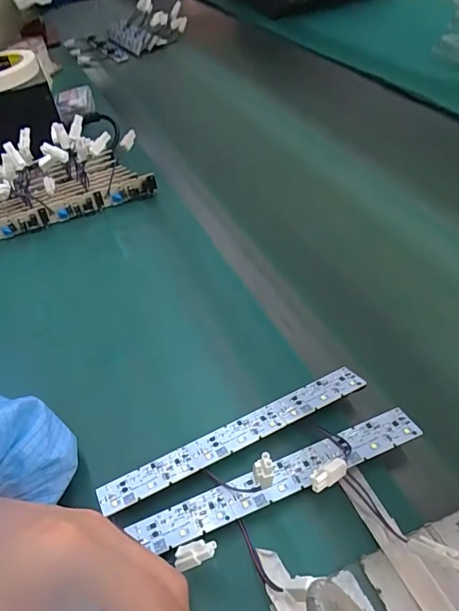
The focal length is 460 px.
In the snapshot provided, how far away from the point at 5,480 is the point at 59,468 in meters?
0.031

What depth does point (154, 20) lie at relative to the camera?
1.032 meters

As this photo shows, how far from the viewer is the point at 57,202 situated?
1.679 feet

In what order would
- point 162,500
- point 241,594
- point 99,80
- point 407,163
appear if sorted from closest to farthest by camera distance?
point 241,594 → point 162,500 → point 407,163 → point 99,80

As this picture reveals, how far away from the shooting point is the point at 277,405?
310mm

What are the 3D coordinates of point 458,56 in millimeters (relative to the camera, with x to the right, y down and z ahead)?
(348, -377, 778)

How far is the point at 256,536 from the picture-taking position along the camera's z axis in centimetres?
25.3

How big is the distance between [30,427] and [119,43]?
1011 millimetres

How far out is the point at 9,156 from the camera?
465 mm

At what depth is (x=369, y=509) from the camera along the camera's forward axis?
264 mm

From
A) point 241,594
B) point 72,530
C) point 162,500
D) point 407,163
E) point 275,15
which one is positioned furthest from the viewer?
point 275,15

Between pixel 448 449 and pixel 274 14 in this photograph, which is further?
pixel 274 14

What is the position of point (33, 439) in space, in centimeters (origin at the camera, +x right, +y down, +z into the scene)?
(-11.0, 7.6, 24.2)

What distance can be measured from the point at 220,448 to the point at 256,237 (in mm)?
267

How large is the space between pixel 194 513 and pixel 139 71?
0.963 m

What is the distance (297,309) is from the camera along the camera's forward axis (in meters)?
0.418

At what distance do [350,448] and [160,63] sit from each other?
95.0 centimetres

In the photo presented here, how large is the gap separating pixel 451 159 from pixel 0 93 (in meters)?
0.543

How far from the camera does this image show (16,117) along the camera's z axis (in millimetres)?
592

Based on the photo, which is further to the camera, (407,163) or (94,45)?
(94,45)

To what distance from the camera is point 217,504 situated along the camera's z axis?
0.263 metres

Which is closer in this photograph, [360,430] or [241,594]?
[241,594]

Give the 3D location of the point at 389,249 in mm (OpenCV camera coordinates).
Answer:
(149, -50, 452)
